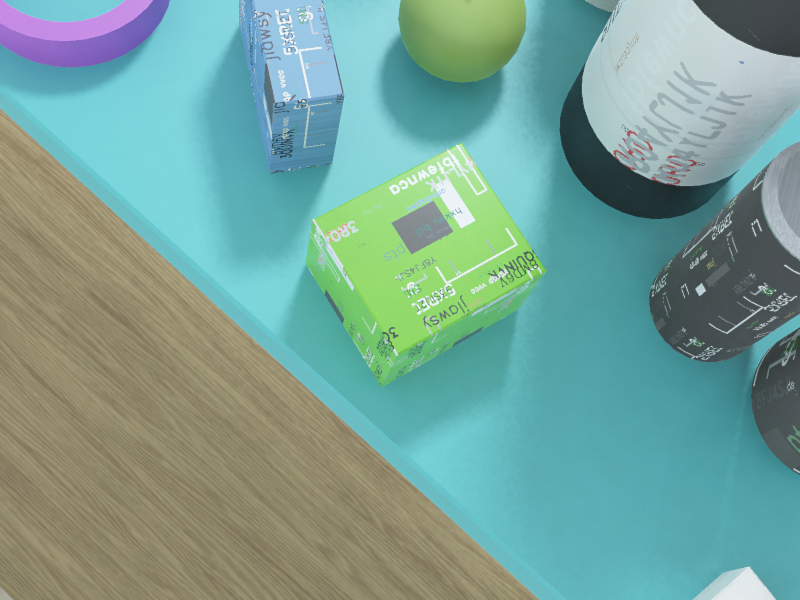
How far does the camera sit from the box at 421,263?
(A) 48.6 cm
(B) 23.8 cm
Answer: A
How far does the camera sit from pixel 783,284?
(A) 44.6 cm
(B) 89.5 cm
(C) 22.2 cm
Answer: A
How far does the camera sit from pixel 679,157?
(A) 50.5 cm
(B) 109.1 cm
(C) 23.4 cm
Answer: A
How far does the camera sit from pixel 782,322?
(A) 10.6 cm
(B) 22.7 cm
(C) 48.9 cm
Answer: C
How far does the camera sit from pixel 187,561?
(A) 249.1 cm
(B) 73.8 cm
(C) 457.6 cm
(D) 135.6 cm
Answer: D
